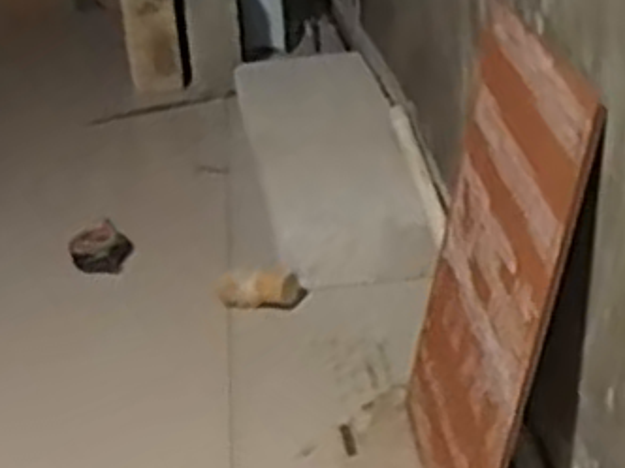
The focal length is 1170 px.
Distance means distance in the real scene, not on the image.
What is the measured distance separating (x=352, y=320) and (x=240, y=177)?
0.39m

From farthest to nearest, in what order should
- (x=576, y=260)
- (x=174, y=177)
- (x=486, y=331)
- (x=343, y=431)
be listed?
(x=174, y=177) → (x=343, y=431) → (x=486, y=331) → (x=576, y=260)

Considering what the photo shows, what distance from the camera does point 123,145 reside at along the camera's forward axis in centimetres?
199.7

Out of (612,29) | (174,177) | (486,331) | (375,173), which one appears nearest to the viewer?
(612,29)

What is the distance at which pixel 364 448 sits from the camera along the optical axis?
3.596 ft

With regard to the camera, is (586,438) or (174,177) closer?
(586,438)

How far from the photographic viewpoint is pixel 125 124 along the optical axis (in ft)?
6.57

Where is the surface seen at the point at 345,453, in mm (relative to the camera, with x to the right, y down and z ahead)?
(31, 206, 1090)

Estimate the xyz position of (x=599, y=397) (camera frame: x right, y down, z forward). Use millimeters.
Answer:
(200, 114, 818)

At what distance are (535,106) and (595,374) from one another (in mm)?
200

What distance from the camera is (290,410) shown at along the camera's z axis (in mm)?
1158

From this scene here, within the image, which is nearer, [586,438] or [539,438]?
[586,438]

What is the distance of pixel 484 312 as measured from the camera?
95.0 cm

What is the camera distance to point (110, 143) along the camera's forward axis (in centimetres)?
201.1

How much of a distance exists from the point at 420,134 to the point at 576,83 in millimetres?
646

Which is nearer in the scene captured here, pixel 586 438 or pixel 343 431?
pixel 586 438

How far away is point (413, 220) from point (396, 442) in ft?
1.20

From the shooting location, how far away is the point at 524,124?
87.8 centimetres

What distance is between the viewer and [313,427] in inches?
44.34

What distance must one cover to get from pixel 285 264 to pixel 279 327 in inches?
2.96

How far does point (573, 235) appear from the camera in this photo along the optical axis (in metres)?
0.80

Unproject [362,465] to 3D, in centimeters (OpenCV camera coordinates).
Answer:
(4.6, 21.3, 107.5)

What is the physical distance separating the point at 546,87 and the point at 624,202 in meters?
0.13
